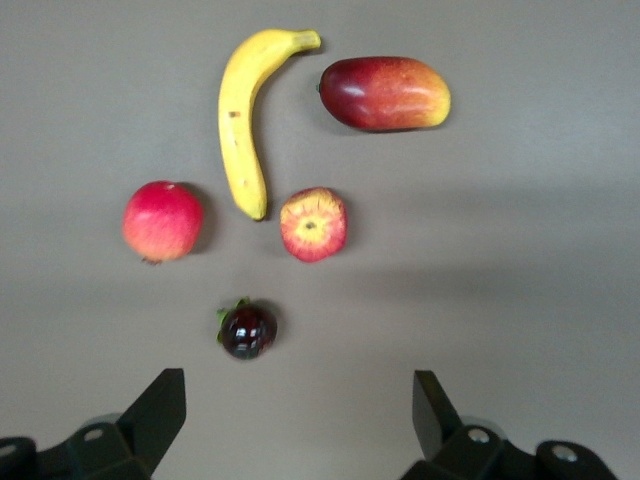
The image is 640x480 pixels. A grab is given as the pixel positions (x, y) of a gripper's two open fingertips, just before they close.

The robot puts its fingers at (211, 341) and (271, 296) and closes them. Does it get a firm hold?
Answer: Yes

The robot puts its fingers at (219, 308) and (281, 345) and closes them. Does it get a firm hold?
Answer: Yes

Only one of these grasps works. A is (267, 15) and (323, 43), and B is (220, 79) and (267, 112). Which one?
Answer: B

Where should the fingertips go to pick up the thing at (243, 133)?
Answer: [[215, 107], [267, 125]]

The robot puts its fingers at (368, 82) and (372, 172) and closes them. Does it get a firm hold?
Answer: No

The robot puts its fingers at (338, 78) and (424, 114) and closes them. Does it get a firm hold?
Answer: No

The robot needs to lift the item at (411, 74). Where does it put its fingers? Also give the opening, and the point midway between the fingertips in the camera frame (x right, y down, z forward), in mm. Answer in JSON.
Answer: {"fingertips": [[381, 48], [382, 141]], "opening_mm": 84, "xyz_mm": [56, -141, 368]}

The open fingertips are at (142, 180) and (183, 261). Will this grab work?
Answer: Yes

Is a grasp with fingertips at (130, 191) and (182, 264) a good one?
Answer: Yes

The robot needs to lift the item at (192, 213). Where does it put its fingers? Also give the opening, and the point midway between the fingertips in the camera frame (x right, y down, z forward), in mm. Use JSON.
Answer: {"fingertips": [[151, 176], [180, 261]], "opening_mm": 90, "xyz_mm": [-160, -25, 392]}

